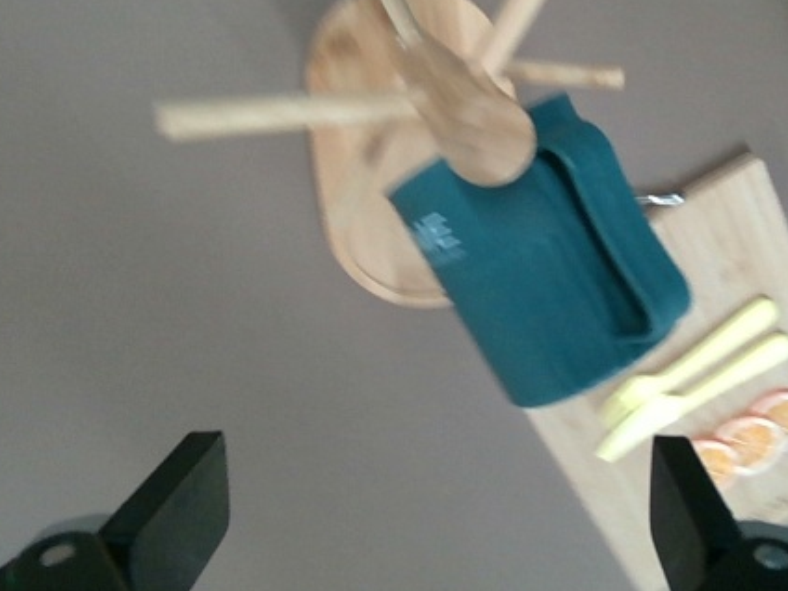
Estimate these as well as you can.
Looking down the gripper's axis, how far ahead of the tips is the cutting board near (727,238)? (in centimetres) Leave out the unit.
36
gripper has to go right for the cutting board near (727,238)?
Yes
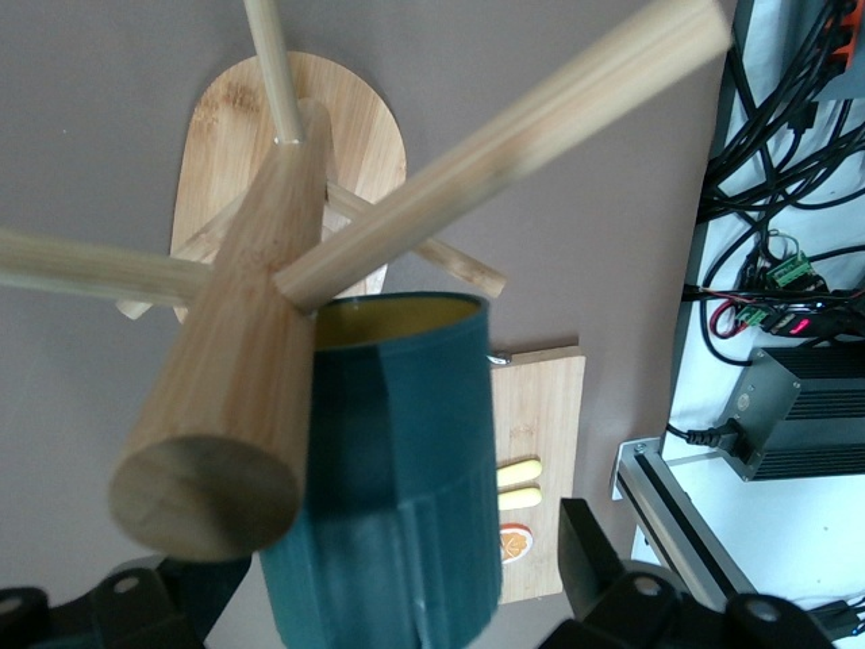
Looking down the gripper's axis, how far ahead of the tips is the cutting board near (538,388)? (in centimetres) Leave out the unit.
26
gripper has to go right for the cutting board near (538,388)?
Yes
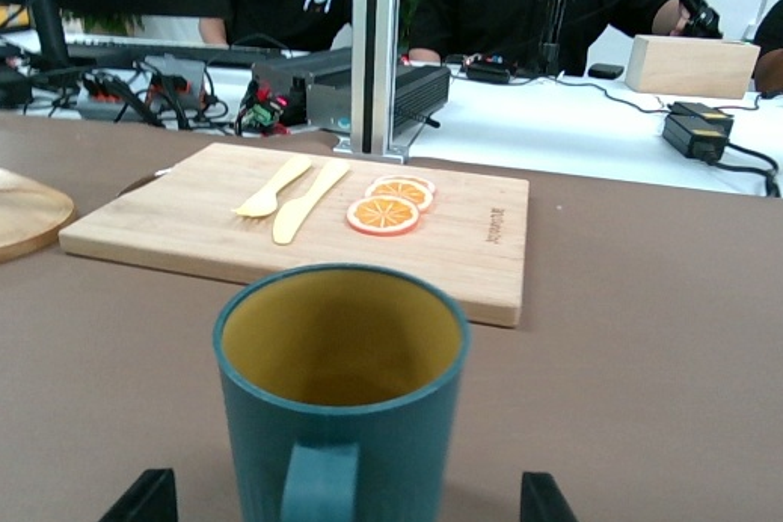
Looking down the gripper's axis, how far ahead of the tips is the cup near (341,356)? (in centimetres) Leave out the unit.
7
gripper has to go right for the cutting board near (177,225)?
No
